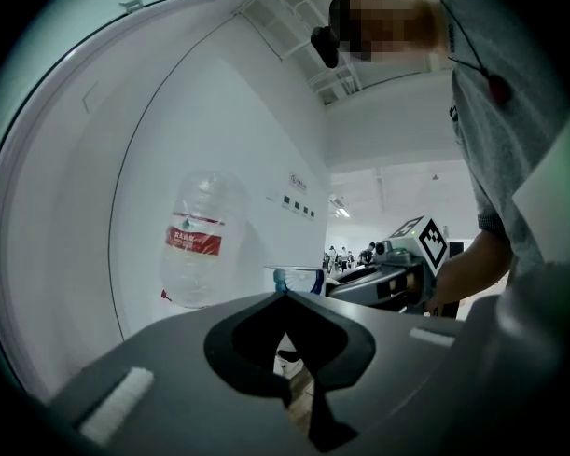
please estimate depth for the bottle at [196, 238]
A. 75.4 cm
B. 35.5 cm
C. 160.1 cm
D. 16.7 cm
B
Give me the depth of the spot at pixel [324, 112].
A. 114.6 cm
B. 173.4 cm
B
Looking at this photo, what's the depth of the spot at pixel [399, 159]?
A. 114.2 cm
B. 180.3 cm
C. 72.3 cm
A
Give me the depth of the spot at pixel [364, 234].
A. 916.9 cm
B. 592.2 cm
B
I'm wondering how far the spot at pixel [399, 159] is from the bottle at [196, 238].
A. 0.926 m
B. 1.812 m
B
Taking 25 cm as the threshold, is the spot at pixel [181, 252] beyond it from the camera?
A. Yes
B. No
A
